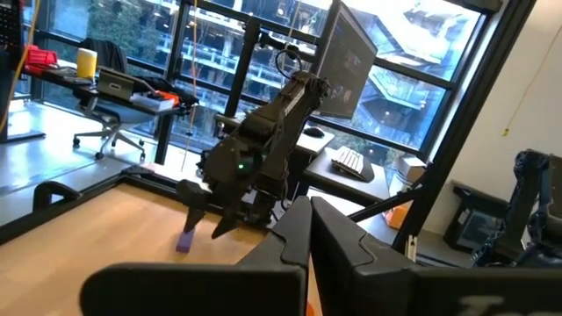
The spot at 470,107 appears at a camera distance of 60.8 cm.
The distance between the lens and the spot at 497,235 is 71.1 cm.
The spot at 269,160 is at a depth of 67.8 cm.
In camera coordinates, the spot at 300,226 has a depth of 7.7 cm.
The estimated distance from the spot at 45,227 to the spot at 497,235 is 99.6 cm.
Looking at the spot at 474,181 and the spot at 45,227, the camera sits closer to the spot at 45,227.
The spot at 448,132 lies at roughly 64.1 cm from the camera.
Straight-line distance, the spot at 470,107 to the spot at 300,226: 67.7 cm.
